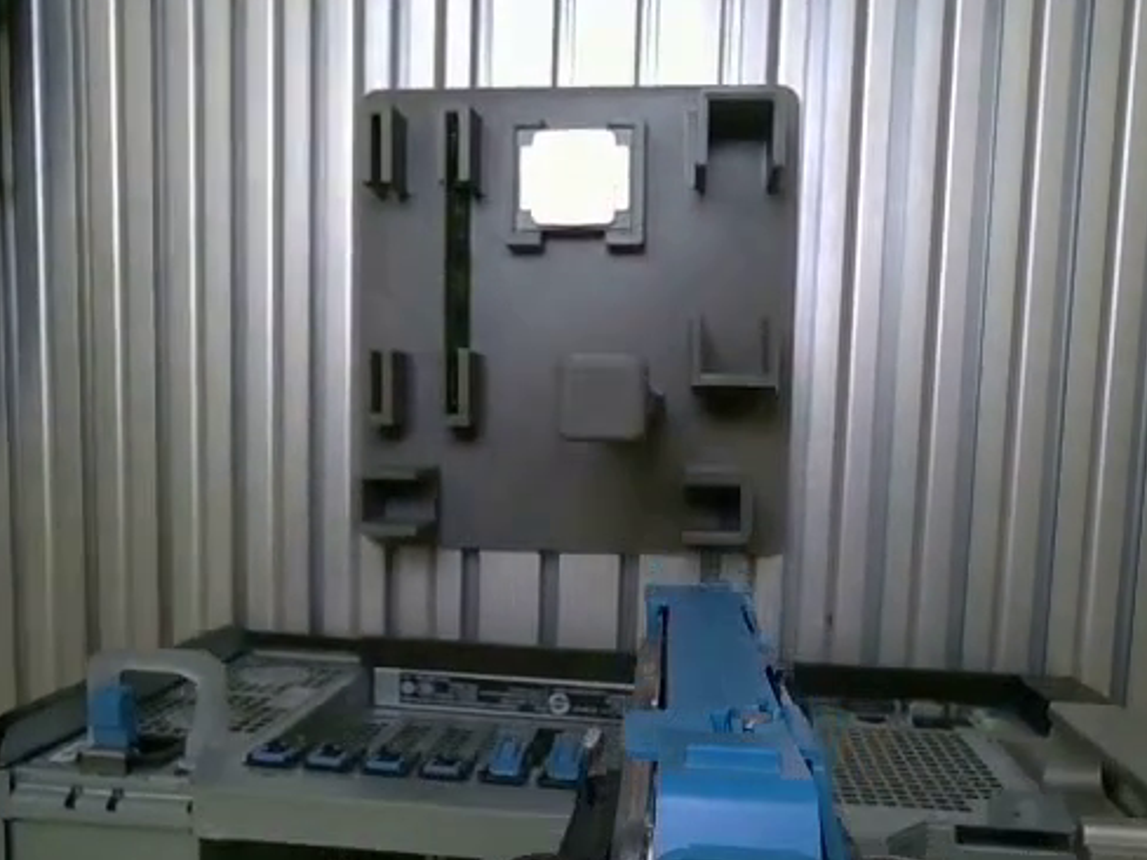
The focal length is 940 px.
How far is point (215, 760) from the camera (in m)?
0.320
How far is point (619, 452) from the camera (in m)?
0.443
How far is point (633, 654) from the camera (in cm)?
44.4
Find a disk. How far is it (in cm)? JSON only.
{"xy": [732, 847], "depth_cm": 10.5}
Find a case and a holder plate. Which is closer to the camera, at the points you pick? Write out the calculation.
Case: at (226, 764), depth ≈ 31.7 cm
Holder plate: at (553, 482), depth ≈ 44.6 cm
Comparison: 31.7 < 44.6
Closer: case
